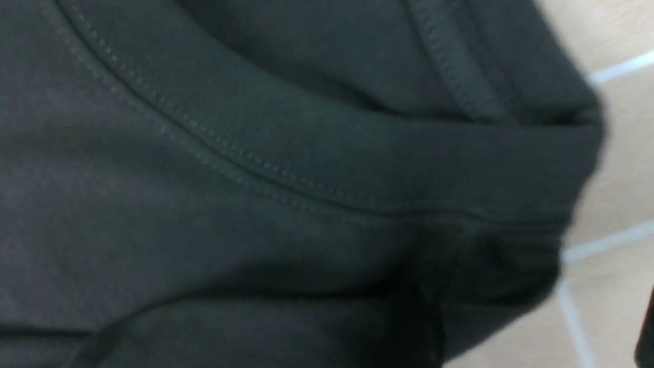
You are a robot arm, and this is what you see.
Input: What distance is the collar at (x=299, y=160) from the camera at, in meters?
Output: 0.130 meters
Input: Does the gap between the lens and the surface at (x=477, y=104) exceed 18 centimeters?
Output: no
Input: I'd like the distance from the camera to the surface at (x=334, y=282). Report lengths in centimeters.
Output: 13.7 centimeters
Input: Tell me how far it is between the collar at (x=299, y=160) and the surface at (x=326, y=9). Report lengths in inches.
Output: 1.4 inches
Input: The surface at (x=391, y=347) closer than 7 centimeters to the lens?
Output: no
